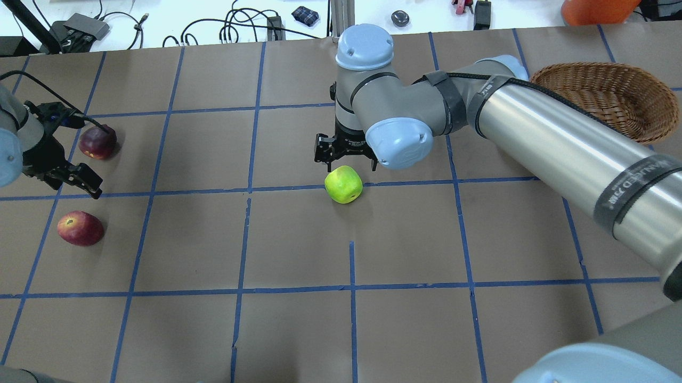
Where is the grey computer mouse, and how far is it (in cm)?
(400, 18), 119.5 cm
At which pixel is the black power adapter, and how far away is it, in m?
(482, 9), 1.179 m
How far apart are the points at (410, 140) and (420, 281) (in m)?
0.432
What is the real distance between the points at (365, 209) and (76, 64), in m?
0.967
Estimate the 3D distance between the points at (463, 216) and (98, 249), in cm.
83.7
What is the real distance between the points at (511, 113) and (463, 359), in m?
0.516
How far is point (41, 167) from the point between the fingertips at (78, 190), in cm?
13.0
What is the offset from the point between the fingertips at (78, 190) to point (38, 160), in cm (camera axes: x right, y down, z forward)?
2.8, -5.0, -13.5
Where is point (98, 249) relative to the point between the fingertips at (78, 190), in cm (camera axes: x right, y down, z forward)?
-1.6, 13.7, 8.7
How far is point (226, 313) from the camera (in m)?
0.778
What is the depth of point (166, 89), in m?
1.042
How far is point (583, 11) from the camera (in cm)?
107.4
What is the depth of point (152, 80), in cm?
105.5
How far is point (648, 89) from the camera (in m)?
0.892
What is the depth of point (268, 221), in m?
0.864
